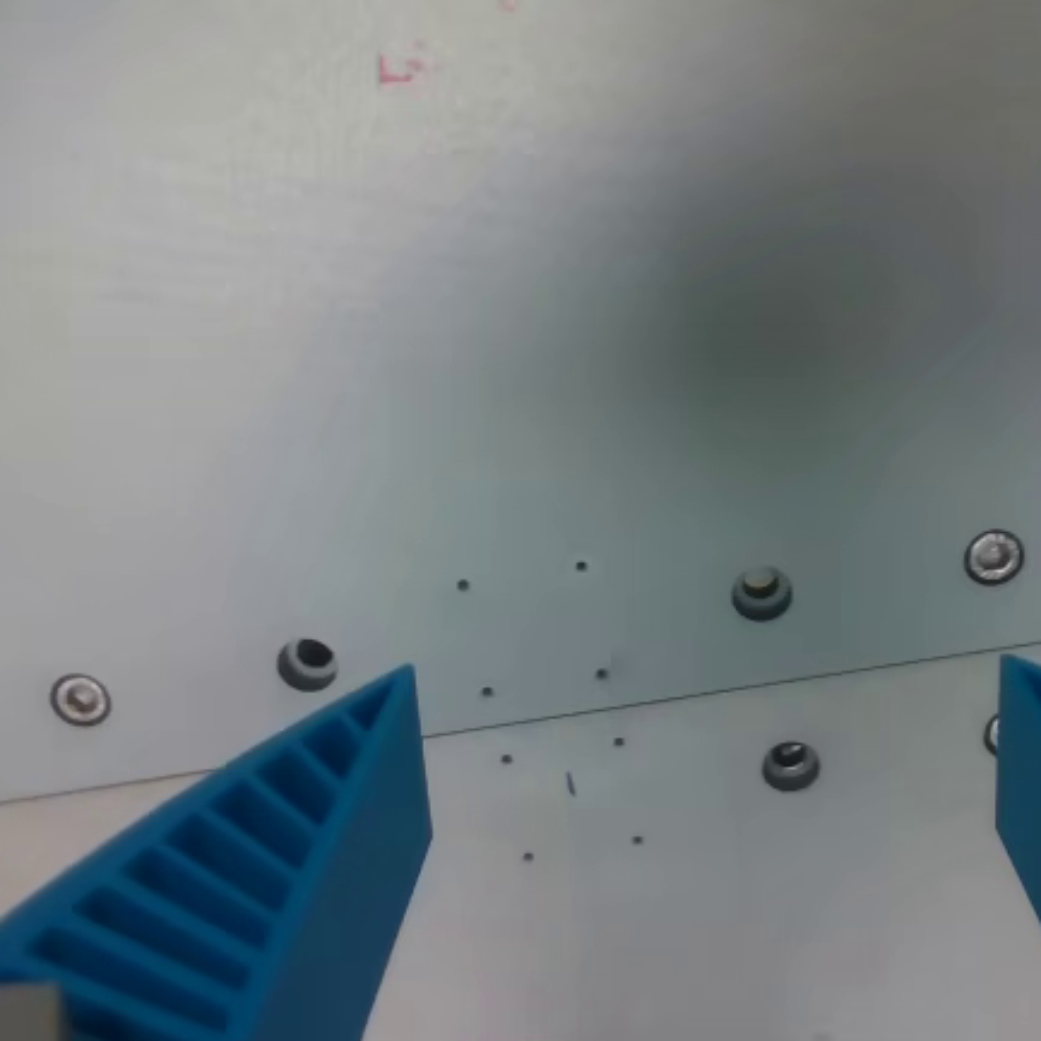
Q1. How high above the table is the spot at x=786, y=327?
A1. 0 inches

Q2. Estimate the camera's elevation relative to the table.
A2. 16 inches

